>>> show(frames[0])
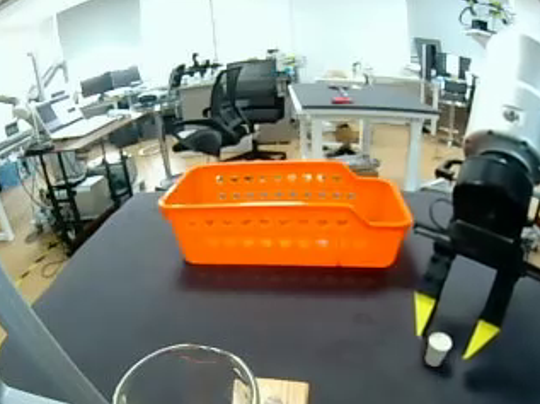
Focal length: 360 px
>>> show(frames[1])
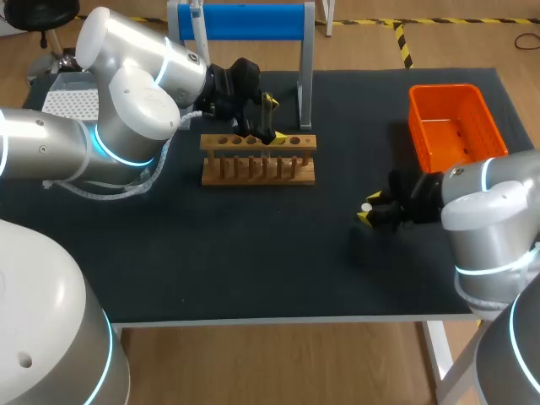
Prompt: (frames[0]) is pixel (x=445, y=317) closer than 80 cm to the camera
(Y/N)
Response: Y

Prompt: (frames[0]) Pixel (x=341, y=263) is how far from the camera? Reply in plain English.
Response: The depth of pixel (x=341, y=263) is 41.9 cm.

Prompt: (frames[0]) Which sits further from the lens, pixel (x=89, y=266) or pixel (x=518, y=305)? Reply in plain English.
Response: Between pixel (x=518, y=305) and pixel (x=89, y=266), the object deeper in the scene is pixel (x=89, y=266).

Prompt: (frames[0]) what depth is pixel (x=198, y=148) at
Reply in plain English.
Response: Pixel (x=198, y=148) lies at roughly 218.9 cm from the camera.

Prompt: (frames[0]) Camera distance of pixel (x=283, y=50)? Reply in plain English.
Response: Pixel (x=283, y=50) sits 482.6 cm from the camera.

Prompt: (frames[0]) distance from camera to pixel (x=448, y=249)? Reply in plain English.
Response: The distance between the lens and pixel (x=448, y=249) is 30.6 cm.

